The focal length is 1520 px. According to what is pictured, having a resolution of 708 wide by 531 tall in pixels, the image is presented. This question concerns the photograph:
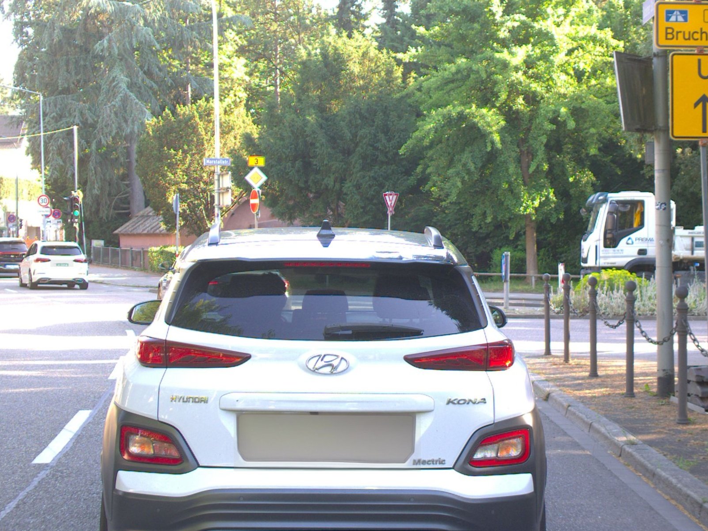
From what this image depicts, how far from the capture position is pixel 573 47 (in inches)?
1865

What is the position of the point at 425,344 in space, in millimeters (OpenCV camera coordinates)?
(265, 290, 5595)

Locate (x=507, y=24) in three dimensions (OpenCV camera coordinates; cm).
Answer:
(489, -763, 4833)

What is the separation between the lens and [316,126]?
170 feet

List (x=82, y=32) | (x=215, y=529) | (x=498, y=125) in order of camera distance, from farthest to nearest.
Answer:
1. (x=82, y=32)
2. (x=498, y=125)
3. (x=215, y=529)

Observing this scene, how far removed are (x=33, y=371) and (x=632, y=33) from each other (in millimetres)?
43030

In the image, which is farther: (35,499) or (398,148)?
(398,148)

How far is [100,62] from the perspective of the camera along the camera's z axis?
77.3 meters

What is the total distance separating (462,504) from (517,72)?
43.3 metres

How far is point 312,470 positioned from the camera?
5.47 m

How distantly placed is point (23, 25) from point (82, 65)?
11.7 feet

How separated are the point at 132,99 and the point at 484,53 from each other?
26.6 metres

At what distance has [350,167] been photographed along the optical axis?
2020 inches

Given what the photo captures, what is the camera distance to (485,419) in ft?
18.3

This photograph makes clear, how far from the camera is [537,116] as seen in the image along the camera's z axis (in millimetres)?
49536

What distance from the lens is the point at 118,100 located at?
74253 mm

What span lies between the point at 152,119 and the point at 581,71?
2800 centimetres

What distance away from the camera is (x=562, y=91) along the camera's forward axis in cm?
5078

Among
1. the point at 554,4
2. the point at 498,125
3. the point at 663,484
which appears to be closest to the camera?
the point at 663,484

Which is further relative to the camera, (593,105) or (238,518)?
(593,105)

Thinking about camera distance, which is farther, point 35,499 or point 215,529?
point 35,499

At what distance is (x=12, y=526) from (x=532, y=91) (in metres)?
44.0

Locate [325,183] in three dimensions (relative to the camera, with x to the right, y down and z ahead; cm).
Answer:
(-99, -280, 5239)
